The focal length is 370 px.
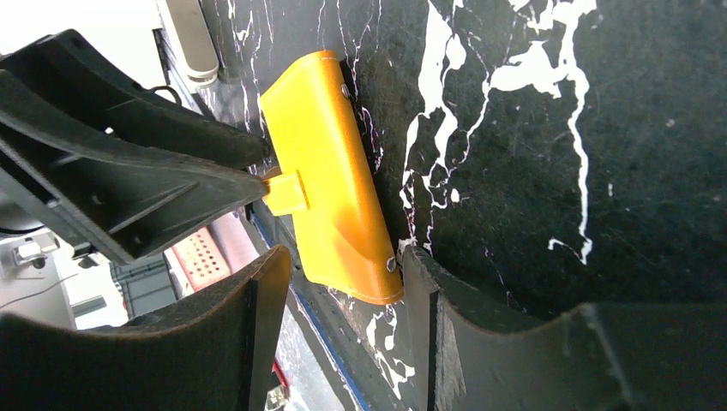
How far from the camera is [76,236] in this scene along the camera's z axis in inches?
7.35

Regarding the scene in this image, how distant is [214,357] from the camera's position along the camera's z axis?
73 millimetres

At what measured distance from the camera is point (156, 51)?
0.621 m

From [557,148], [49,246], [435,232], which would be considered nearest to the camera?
[557,148]

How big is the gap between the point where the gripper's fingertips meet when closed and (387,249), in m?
0.018

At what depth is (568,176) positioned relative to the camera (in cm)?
8.6

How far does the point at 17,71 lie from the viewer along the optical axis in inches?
6.67

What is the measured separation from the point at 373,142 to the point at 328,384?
0.875ft

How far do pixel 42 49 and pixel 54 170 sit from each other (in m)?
0.069

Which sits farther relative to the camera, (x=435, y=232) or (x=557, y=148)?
(x=435, y=232)

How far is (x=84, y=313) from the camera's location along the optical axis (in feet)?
8.326

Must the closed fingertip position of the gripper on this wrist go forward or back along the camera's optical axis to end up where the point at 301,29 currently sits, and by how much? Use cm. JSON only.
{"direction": "forward", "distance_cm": 2.8}

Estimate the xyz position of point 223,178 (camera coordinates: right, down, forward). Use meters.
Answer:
(-0.074, -0.016, 0.195)

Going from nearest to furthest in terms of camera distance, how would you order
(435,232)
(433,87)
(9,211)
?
(433,87), (435,232), (9,211)

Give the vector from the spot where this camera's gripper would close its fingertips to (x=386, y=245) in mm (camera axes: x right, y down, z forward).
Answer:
(17, -3, 5)

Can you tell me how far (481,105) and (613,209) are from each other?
0.042 metres

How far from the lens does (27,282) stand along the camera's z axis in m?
0.816

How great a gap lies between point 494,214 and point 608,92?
45mm

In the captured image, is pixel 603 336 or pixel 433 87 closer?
pixel 603 336

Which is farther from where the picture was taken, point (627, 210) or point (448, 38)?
point (448, 38)

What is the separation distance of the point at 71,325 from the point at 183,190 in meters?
0.956

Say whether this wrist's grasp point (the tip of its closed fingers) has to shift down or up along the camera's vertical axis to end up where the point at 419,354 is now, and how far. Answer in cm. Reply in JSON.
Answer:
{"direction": "down", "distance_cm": 2.6}

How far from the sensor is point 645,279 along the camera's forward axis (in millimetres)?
79

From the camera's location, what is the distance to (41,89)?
178 millimetres

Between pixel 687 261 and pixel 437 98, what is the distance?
2.90 inches

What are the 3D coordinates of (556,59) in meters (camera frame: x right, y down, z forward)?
(0.042, -0.033, 0.080)

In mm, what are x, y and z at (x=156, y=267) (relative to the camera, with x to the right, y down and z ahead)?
(-1476, 414, 2624)
